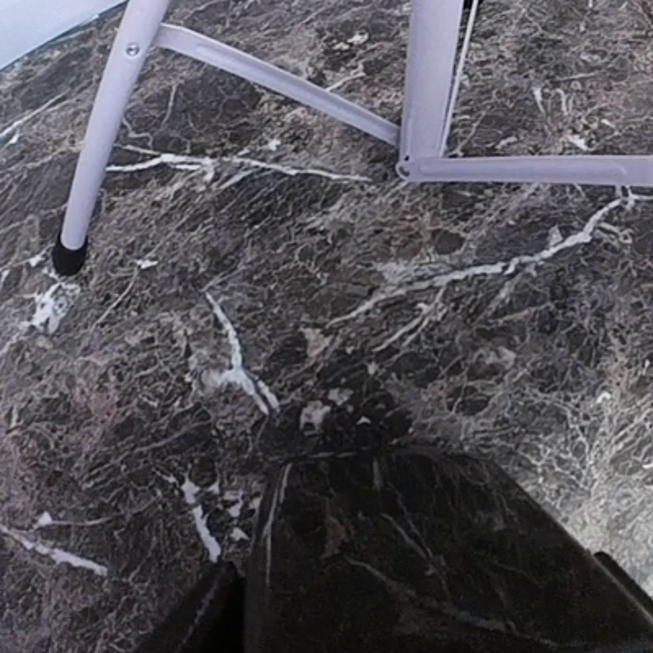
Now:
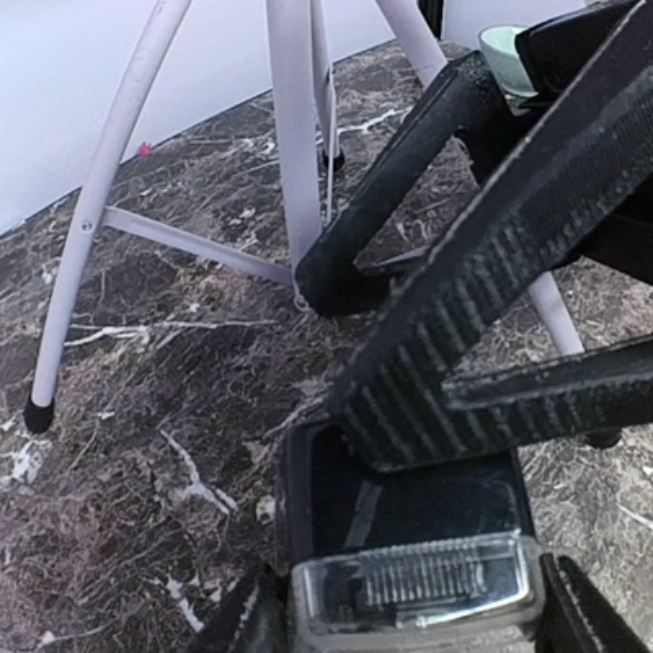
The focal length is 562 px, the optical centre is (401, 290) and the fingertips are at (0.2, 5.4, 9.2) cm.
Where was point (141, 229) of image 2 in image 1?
[209, 55]
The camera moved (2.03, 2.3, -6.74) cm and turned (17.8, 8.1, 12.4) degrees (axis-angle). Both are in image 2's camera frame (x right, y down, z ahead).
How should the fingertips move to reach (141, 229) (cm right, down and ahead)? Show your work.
In image 1: (209, 55)
Lens distortion: too large to triangulate
Depth ≈ 26.5 cm
Right of the camera ≈ -13.3 cm
Down from the camera ≈ -3.1 cm
From the fingertips = (right, down, depth) - fingertips = (-13.3, -3.1, 26.5) - (0.2, 5.4, 9.2) = (-13.5, -8.5, 17.3) cm
Would closing now pinch that exact spot? no
